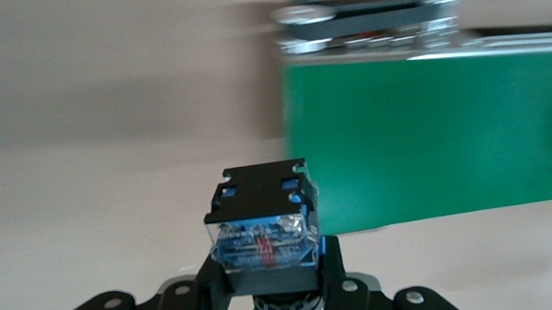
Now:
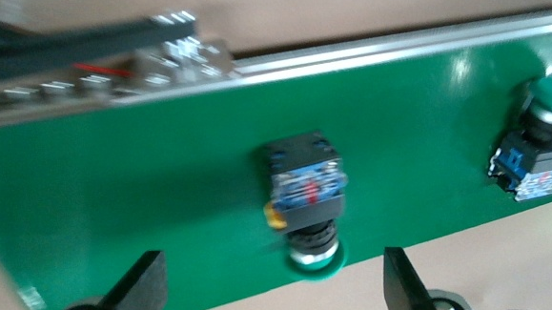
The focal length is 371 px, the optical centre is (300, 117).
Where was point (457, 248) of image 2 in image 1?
[545, 219]
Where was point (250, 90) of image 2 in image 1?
[498, 59]
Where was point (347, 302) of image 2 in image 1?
[447, 252]
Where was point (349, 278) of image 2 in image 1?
[456, 230]
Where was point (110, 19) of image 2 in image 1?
out of view
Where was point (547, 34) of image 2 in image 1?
out of view
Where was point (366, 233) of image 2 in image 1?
[524, 183]
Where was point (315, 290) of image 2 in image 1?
[428, 236]
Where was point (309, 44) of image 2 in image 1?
[497, 29]
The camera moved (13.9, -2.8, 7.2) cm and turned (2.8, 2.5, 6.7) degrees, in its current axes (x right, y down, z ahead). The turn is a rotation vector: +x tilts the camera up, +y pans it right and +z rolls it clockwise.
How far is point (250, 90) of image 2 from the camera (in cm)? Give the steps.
Same point in image 1: (498, 59)
Lens distortion: small
With the camera's turn undone = (498, 59) rotated by (-2.8, -2.5, -6.7) degrees = (470, 57)
Disparity in x = 470 − 250 = 220 px
Pixels from centre = 470 − 300 = 170 px
Depth = (focal length × move right − pixels from centre × move ahead) / disparity = (371 × 13.9 − 170 × 7.2) / 220 = (5156.9 − 1224) / 220 = 3932.9 / 220 = 17.9 cm
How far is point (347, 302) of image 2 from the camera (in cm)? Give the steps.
Same point in image 1: (447, 252)
Lens distortion: small
With the camera's turn undone = (447, 252) rotated by (-2.8, -2.5, -6.7) degrees = (447, 253)
Disparity in x = 447 − 347 = 100 px
Pixels from centre = 447 − 300 = 147 px
Depth = (focal length × move right − pixels from centre × move ahead) / disparity = (371 × 13.9 − 147 × 7.2) / 100 = (5156.9 − 1058.4) / 100 = 4098.5 / 100 = 41.0 cm
